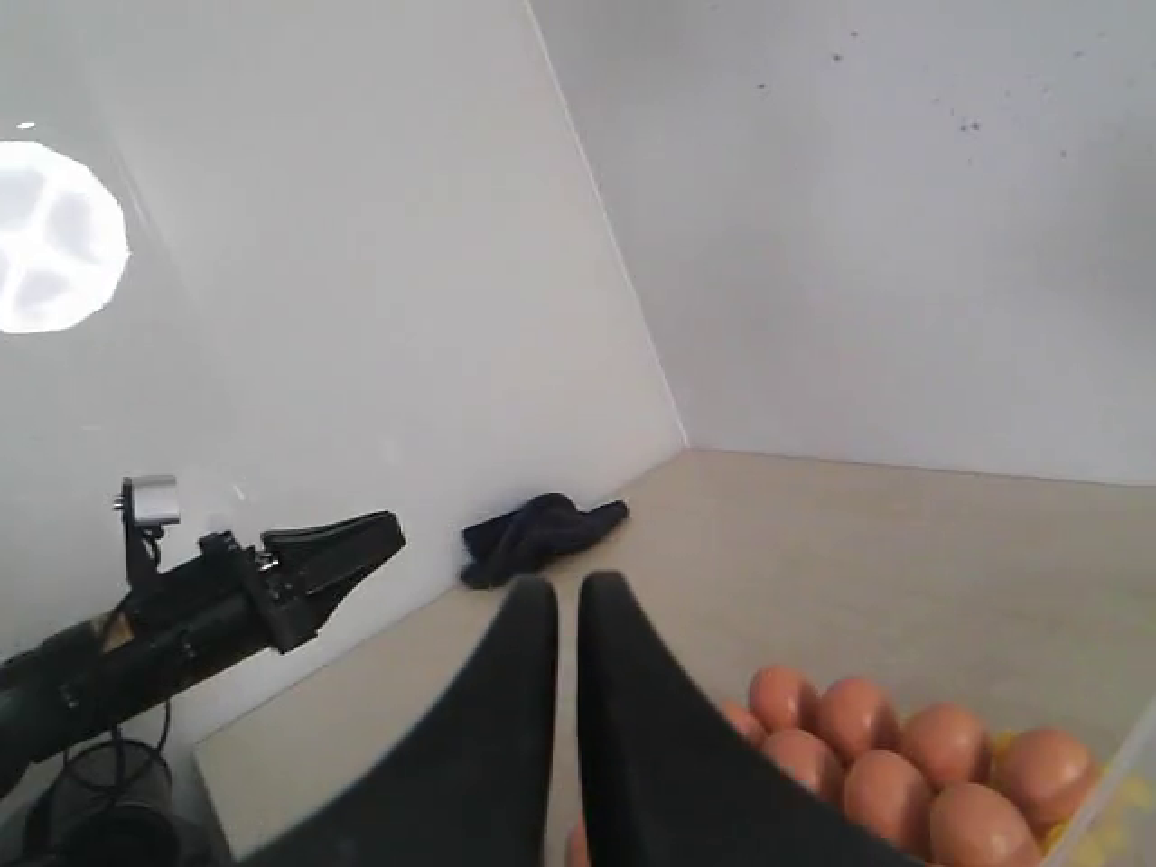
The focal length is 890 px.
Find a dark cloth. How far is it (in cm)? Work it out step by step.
Location: (540, 531)
Edge pixels: (466, 565), (610, 502)
Size in the image = √((610 - 466)² + (565 - 502)²) = 157 px
Physical size ≈ 19.3 cm
Distance = focal length · physical size / size in the image = 890 · 19.3 / 157 = 109.4 cm
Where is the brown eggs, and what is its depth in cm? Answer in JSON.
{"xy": [904, 750], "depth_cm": 45.2}
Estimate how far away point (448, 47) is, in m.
1.051
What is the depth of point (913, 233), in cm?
80.0
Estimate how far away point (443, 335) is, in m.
1.054
